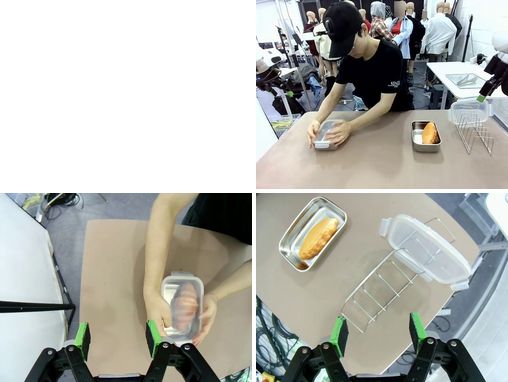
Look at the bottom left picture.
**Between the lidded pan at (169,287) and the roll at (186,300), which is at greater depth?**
the lidded pan

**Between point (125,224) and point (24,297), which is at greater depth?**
point (24,297)

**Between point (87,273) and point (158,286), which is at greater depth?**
point (87,273)

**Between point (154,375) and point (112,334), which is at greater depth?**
point (112,334)

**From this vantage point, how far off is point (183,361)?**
9.7 centimeters

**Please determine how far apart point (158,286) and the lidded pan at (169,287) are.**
11.4 centimeters

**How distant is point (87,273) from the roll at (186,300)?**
30.1 centimeters

